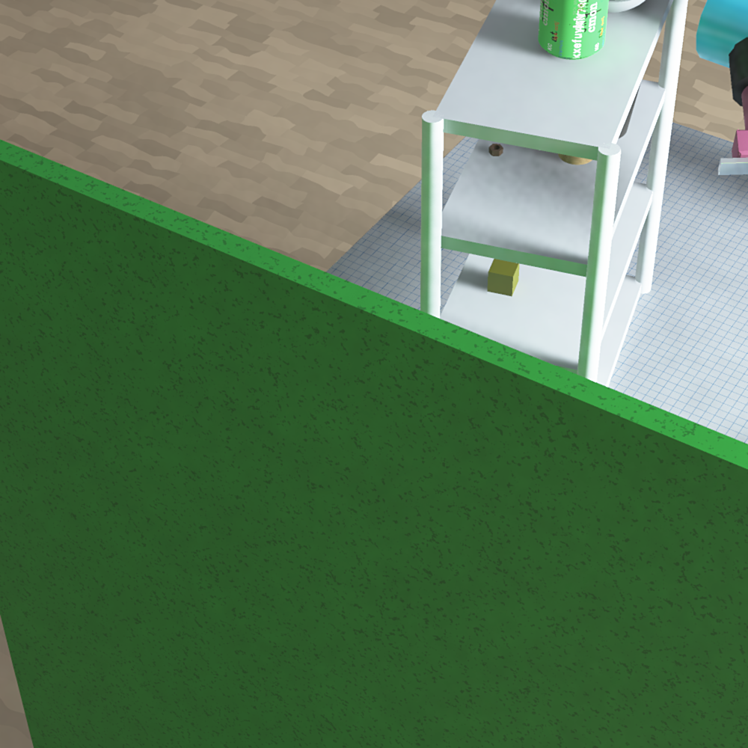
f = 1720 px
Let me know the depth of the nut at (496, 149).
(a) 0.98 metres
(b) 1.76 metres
(b) 1.76 metres
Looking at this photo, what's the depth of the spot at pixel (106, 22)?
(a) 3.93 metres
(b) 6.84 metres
(a) 3.93 metres
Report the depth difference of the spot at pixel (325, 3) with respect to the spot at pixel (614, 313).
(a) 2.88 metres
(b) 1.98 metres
(b) 1.98 metres
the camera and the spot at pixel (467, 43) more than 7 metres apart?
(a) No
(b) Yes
(a) No
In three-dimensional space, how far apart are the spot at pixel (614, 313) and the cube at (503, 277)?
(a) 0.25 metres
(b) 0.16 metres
(a) 0.25 metres
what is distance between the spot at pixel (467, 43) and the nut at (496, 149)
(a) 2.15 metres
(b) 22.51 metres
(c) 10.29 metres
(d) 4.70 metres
(a) 2.15 metres
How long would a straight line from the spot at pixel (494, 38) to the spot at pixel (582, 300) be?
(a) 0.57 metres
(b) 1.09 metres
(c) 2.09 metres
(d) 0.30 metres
(d) 0.30 metres
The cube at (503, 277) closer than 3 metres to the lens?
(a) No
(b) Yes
(b) Yes
